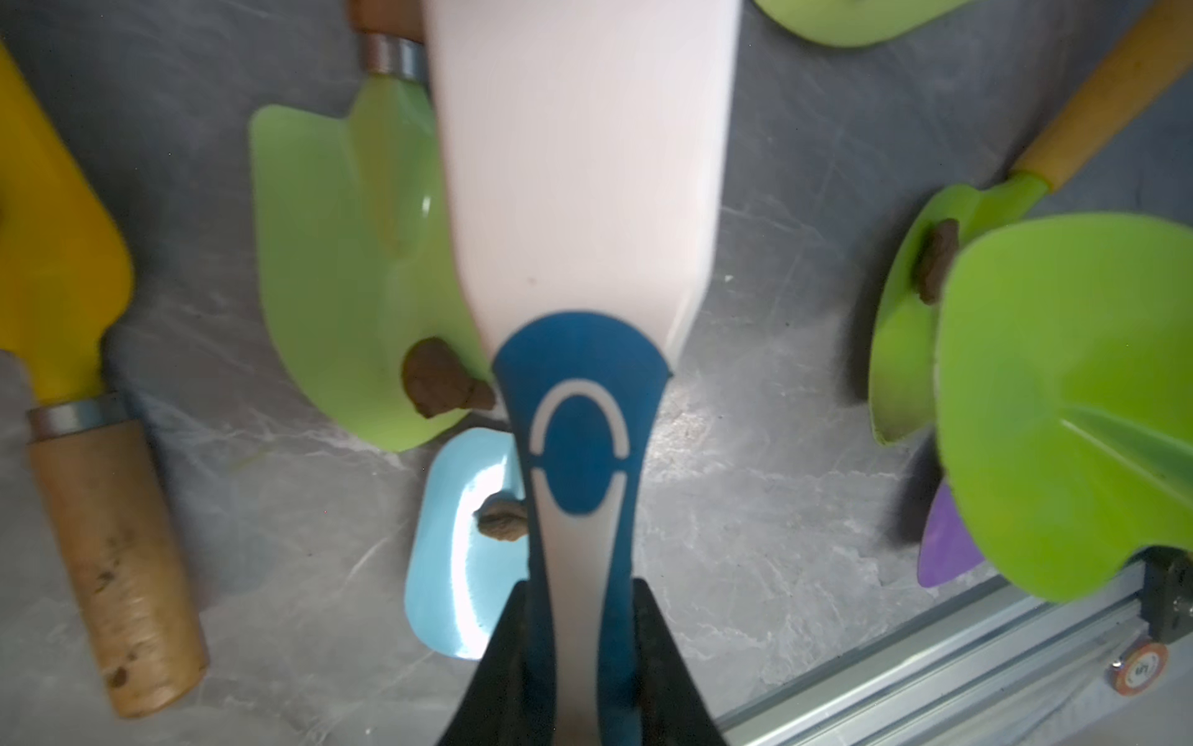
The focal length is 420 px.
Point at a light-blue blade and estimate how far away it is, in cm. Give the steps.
Location: (453, 569)
Edge pixels: (450, 657), (496, 430)
Size in pixels = sqrt((496 - 450)^2 + (657 - 430)^2) = 232 px
Real size: about 8.4 cm
Depth = focal length * real size / size in pixels = 420 * 8.4 / 232 = 15.2 cm
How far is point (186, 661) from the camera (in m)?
0.127
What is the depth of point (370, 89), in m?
0.114
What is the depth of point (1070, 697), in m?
0.272
